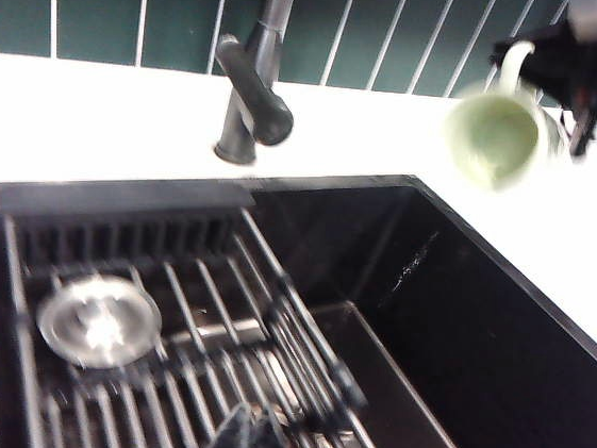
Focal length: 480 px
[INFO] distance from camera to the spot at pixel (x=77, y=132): 473 mm.
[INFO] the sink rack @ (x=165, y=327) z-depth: 413 mm.
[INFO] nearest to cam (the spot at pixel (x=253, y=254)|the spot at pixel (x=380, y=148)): The spot at pixel (x=253, y=254).
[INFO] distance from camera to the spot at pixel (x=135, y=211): 405 mm.
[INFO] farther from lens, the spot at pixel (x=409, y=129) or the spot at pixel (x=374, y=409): The spot at pixel (x=409, y=129).
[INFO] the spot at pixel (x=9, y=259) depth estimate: 333 mm.
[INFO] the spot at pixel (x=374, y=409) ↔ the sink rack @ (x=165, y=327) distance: 282 mm.
